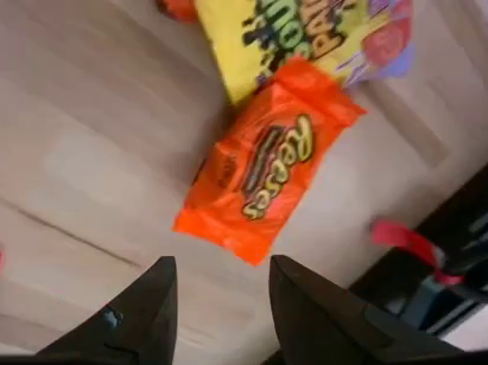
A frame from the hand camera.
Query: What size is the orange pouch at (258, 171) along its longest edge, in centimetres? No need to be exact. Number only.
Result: 8
